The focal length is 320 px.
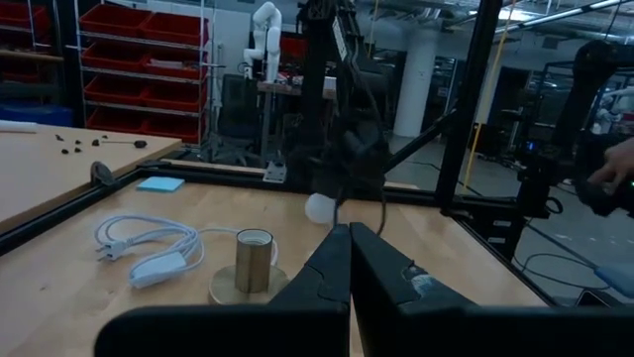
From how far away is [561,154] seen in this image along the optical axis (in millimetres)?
763

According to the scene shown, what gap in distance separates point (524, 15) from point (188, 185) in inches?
230.55

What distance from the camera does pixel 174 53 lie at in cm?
316.7

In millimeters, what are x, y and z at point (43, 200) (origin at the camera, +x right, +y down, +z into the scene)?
(-476, 34, 547)

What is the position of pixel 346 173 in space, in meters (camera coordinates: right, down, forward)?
(0.043, -0.013, 0.518)

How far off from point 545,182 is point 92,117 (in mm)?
3912

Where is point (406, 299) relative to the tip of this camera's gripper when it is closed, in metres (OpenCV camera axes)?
(0.006, 0.003, -0.050)

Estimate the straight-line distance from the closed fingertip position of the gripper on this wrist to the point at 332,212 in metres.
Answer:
0.492

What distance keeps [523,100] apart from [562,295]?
4.090 m

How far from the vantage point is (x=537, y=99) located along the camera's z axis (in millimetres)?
4935

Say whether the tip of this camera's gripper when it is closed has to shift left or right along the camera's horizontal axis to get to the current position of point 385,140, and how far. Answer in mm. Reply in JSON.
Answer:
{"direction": "right", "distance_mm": 87}

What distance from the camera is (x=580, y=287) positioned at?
2054mm

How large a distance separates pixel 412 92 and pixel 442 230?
513.0cm

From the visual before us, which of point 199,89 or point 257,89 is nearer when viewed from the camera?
point 257,89

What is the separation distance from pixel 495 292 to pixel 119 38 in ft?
11.450

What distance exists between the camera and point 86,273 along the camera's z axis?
0.387 metres

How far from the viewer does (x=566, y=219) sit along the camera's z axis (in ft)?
10.941

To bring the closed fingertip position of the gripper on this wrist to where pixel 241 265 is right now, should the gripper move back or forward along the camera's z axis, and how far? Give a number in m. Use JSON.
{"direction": "forward", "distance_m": 0.271}

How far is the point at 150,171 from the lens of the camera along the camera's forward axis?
28.90 inches

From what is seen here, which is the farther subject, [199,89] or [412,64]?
[412,64]

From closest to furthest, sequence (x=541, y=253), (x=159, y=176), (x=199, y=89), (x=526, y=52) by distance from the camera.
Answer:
1. (x=159, y=176)
2. (x=541, y=253)
3. (x=199, y=89)
4. (x=526, y=52)

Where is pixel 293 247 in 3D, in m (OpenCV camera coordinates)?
(-0.041, 0.105, 0.510)

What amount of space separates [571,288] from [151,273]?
8.345ft

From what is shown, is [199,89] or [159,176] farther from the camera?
[199,89]

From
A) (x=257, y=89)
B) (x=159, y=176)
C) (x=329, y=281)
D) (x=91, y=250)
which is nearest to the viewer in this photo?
(x=329, y=281)

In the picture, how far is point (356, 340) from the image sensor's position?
33.6cm

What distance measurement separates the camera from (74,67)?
10.369 feet
